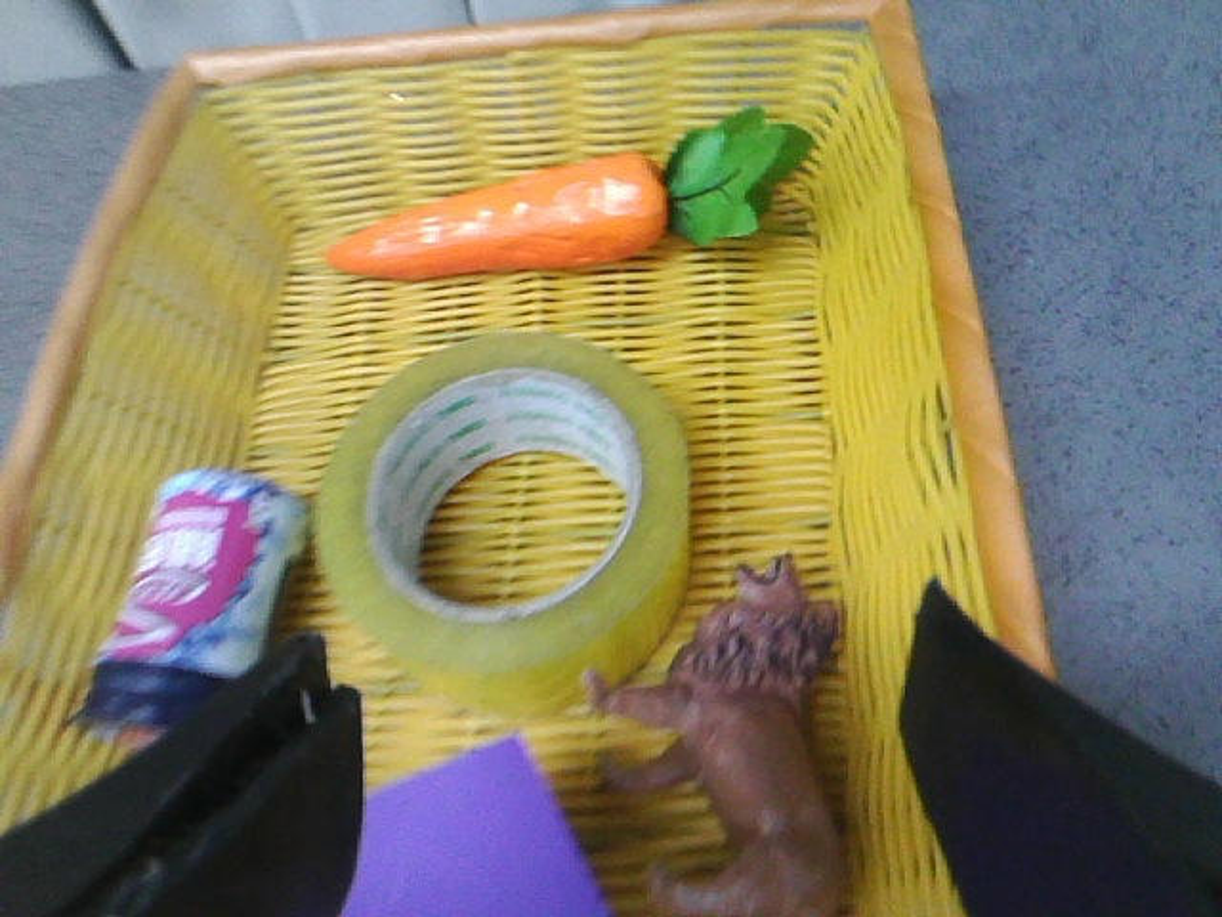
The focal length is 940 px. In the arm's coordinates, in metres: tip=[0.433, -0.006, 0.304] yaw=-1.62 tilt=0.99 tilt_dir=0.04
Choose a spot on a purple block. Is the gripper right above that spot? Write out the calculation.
Purple block: at (468, 839)
Where the gripper would land: (708, 908)
Offset right in the picture ≈ -0.049 m
Offset up in the picture ≈ 0.009 m
Picture right, in the arm's axes = (cos(yaw), sin(yaw)) = (cos(-1.62), sin(-1.62)) = (-0.049, -0.999)
Picture up, in the arm's axes = (-sin(yaw), cos(yaw)) = (0.999, -0.049)
Move = offset right · picture right + offset up · picture up = -0.049 · (-0.049, -0.999) + 0.009 · (0.999, -0.049) = (0.011, 0.049) m
New position = tip + move = (0.433, -0.006) + (0.011, 0.049) = (0.444, 0.043) m
Distance to move = √(0.011² + 0.049²) = 0.050 m
Lined up (within 0.02 m)? 0.050 ≥ 0.02, so no
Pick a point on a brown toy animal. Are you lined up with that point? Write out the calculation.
Brown toy animal: at (736, 692)
Where the gripper would land: (708, 908)
Offset right in the picture ≈ 0.012 m
Offset up in the picture ≈ 0.052 m
Picture right, in the arm's axes = (cos(yaw), sin(yaw)) = (cos(-1.62), sin(-1.62)) = (-0.049, -0.999)
Picture up, in the arm's axes = (-sin(yaw), cos(yaw)) = (0.999, -0.049)
Move = offset right · picture right + offset up · picture up = 0.012 · (-0.049, -0.999) + 0.052 · (0.999, -0.049) = (0.051, -0.015) m
New position = tip + move = (0.433, -0.006) + (0.051, -0.015) = (0.484, -0.021) m
Distance to move = √(0.051² + (-0.015)²) = 0.053 m
Lined up (within 0.02 m)? 0.053 ≥ 0.02, so no
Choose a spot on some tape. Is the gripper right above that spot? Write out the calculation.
Tape: at (506, 392)
Where the gripper would land: (708, 908)
Offset right in the picture ≈ -0.052 m
Offset up in the picture ≈ 0.149 m
Picture right, in the arm's axes = (cos(yaw), sin(yaw)) = (cos(-1.62), sin(-1.62)) = (-0.049, -0.999)
Picture up, in the arm's axes = (-sin(yaw), cos(yaw)) = (0.999, -0.049)
Move = offset right · picture right + offset up · picture up = -0.052 · (-0.049, -0.999) + 0.149 · (0.999, -0.049) = (0.151, 0.045) m
New position = tip + move = (0.433, -0.006) + (0.151, 0.045) = (0.584, 0.039) m
Distance to move = √(0.151² + 0.045²) = 0.158 m
Lined up (within 0.02 m)? 0.158 ≥ 0.02, so no
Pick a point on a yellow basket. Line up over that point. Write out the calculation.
Yellow basket: at (816, 352)
Where the gripper would land: (708, 908)
Offset right in the picture ≈ 0.052 m
Offset up in the picture ≈ 0.184 m
Picture right, in the arm's axes = (cos(yaw), sin(yaw)) = (cos(-1.62), sin(-1.62)) = (-0.049, -0.999)
Picture up, in the arm's axes = (-sin(yaw), cos(yaw)) = (0.999, -0.049)
Move = offset right · picture right + offset up · picture up = 0.052 · (-0.049, -0.999) + 0.184 · (0.999, -0.049) = (0.181, -0.061) m
New position = tip + move = (0.433, -0.006) + (0.181, -0.061) = (0.614, -0.067) m
Distance to move = √(0.181² + (-0.061)²) = 0.191 m
Lined up to begin with (within 0.02 m)? 0.191 ≥ 0.02, so no
